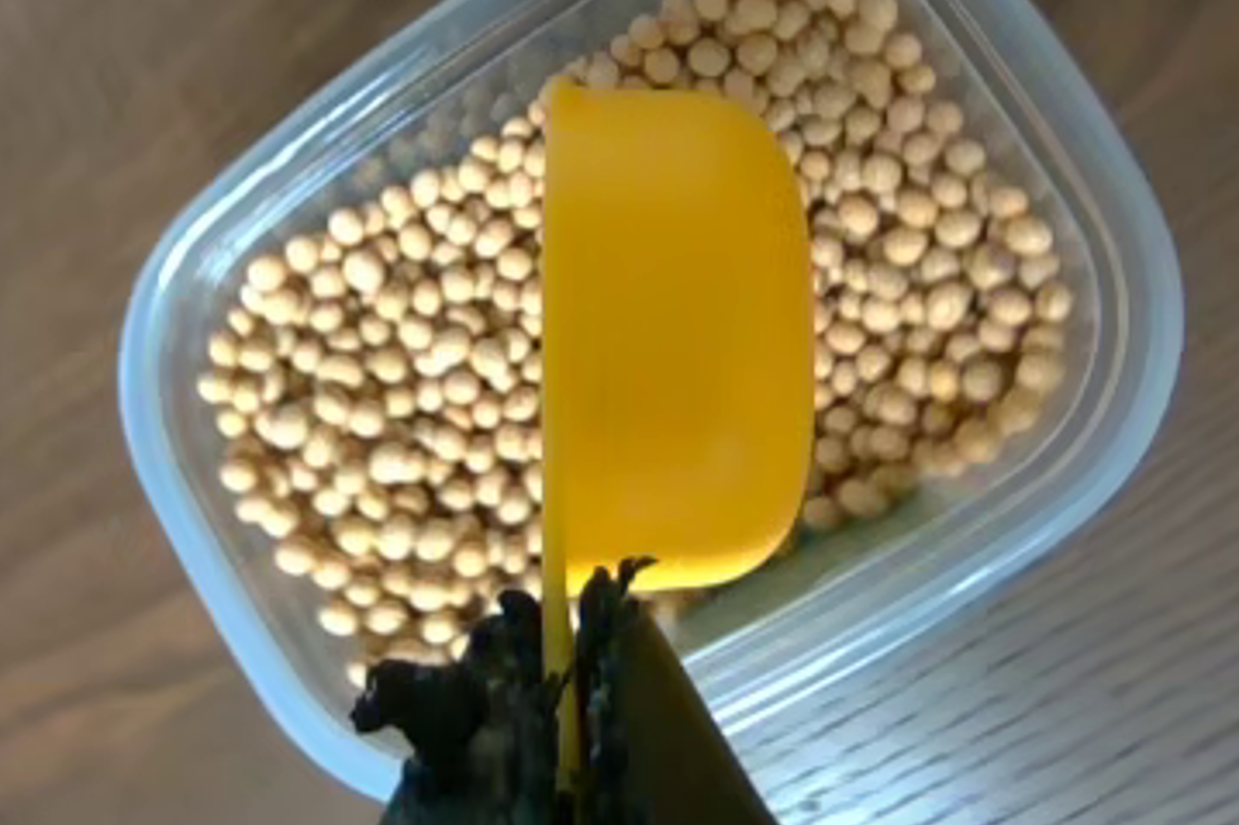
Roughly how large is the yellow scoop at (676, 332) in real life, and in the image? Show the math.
Physical size ≈ 5.3 cm
Opposite edges: (676, 94), (676, 585)
Size in pixels = 585 - 94 = 491 px
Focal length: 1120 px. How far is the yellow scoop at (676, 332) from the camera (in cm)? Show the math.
Distance from the camera = focal length * physical size / size in pixels = 1120 * 5.3 / 491 = 12.1 cm
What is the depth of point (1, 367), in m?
0.29
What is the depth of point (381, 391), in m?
0.21
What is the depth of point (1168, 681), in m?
0.22
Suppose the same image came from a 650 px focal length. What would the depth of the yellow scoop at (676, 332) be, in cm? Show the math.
Distance from the camera = focal length * physical size / size in pixels = 650 * 5.3 / 491 = 7.0 cm
